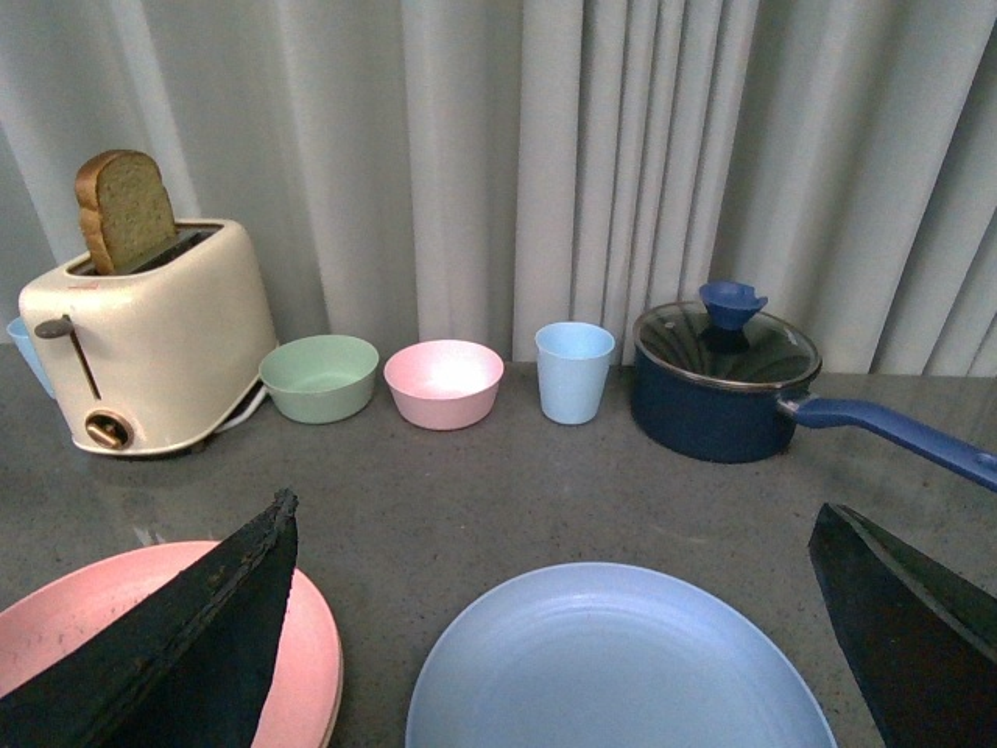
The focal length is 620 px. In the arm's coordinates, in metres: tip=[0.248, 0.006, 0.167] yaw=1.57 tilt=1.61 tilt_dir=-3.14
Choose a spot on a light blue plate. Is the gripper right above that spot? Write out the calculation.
Light blue plate: pixel (580, 655)
Spot straight below the gripper: below the image
Gap right in the image: about 0.034 m
Gap up in the image: about 0.180 m
Image right, in the arm's axes = (cos(yaw), sin(yaw)) = (cos(1.57), sin(1.57)) = (0.001, 1.000)
Image up, in the arm's axes = (-sin(yaw), cos(yaw)) = (-1.000, 0.001)
Move = gap right * image right + gap up * image up = 0.034 * (0.001, 1.000) + 0.180 * (-1.000, 0.001) = (-0.180, 0.034) m
Target = tip + move = (0.248, 0.006) + (-0.180, 0.034) = (0.068, 0.040) m
Length of the move = sqrt((-0.180)^2 + 0.034^2) = 0.183 m
Lined up (within 0.02 m)? 0.183 >= 0.02, so no
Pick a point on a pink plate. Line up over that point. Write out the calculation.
Pink plate: pixel (42, 627)
Spot straight below the gripper: below the image
Gap right in the image: about -0.291 m
Gap up in the image: about 0.179 m
Image right, in the arm's axes = (cos(yaw), sin(yaw)) = (cos(1.57), sin(1.57)) = (0.001, 1.000)
Image up, in the arm's axes = (-sin(yaw), cos(yaw)) = (-1.000, 0.001)
Move = gap right * image right + gap up * image up = -0.291 * (0.001, 1.000) + 0.179 * (-1.000, 0.001) = (-0.179, -0.291) m
Target = tip + move = (0.248, 0.006) + (-0.179, -0.291) = (0.069, -0.285) m
Length of the move = sqrt((-0.179)^2 + (-0.291)^2) = 0.342 m
Lined up already (within 0.02 m)? 0.342 >= 0.02, so no
